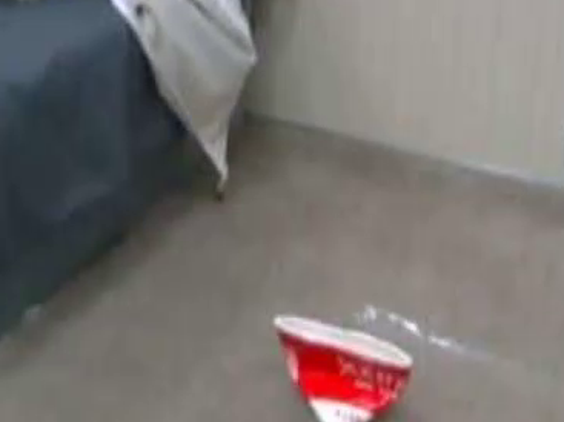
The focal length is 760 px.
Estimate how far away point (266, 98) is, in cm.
148.5
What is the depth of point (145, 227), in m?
1.211
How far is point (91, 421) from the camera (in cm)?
87.7
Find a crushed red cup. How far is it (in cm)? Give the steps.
Location: (343, 370)
Opposite edges: (287, 365), (401, 393)
Size in pixels = √((401 − 287)² + (393 − 365)²) = 117 px
Real size ≈ 12.8 cm
Depth = focal length × real size / size in pixels = 760 × 12.8 / 117 = 83.1 cm
